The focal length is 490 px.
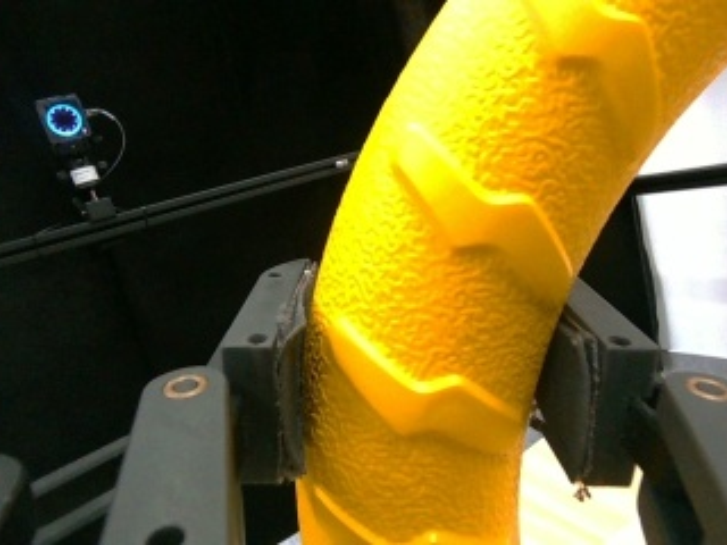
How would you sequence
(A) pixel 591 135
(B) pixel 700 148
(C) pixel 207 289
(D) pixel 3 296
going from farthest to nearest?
(B) pixel 700 148 → (C) pixel 207 289 → (D) pixel 3 296 → (A) pixel 591 135

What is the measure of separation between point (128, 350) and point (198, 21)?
2.389 feet

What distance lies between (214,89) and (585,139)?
3.815 ft

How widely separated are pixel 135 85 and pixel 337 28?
1.695ft

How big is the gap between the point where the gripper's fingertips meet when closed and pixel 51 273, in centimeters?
107.2

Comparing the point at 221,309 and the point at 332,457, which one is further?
the point at 221,309

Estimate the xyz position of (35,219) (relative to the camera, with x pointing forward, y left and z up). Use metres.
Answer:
(0.942, 0.623, 0.101)

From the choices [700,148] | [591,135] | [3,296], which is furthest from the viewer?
[700,148]

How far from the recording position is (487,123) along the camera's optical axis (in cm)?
6.6

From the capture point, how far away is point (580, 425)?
0.255 feet

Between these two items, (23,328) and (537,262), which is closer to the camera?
(537,262)

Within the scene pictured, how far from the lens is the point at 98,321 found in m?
1.038

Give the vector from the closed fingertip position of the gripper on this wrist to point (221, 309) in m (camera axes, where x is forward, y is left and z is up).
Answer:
(1.065, 0.347, -0.081)

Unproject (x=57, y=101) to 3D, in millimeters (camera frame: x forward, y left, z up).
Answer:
(893, 550, 309)

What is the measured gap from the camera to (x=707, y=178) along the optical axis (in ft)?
3.277

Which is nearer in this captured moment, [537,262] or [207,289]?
[537,262]

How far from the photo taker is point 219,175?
112.4 centimetres

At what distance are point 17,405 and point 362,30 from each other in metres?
1.153

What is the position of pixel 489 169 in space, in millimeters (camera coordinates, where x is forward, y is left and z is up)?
(67, -17, 14)

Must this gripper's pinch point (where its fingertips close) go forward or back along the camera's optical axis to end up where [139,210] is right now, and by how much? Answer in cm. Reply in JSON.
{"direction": "forward", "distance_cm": 85.2}

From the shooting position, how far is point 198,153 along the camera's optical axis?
1.095m

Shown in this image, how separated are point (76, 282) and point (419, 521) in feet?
3.612

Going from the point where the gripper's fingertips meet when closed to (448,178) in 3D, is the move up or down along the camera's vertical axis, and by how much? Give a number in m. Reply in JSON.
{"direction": "up", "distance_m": 0.021}

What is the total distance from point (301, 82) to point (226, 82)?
18.7 centimetres

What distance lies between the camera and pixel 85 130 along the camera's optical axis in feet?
3.022

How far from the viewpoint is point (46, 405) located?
992 millimetres

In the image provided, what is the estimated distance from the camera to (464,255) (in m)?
0.069
